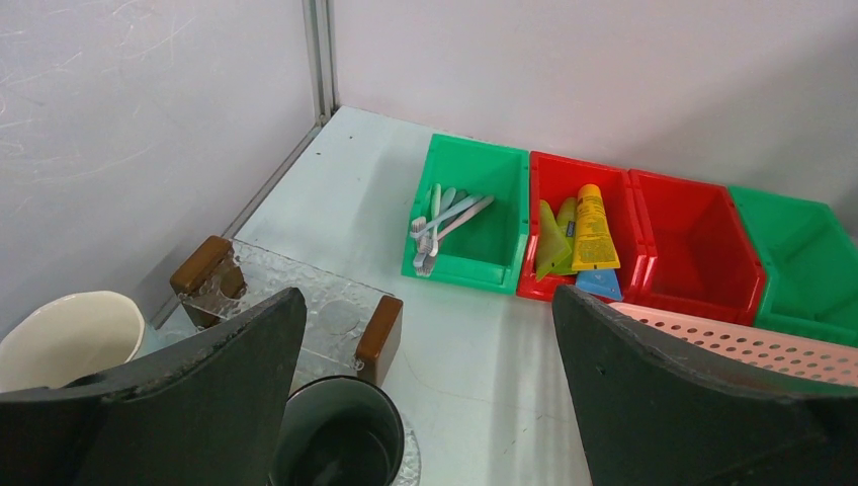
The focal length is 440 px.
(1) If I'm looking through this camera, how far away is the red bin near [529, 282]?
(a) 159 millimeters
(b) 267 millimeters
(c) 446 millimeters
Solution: (c) 446 millimeters
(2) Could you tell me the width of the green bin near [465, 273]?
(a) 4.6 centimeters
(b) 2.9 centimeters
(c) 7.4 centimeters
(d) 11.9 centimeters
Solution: (d) 11.9 centimeters
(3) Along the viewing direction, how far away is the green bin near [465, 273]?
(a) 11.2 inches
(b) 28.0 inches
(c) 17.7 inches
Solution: (c) 17.7 inches
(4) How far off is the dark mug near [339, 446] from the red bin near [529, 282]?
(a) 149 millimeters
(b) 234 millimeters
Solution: (b) 234 millimeters
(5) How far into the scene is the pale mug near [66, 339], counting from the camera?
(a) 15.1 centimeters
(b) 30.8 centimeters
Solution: (b) 30.8 centimeters
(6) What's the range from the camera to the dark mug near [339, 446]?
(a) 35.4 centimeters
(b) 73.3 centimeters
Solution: (a) 35.4 centimeters
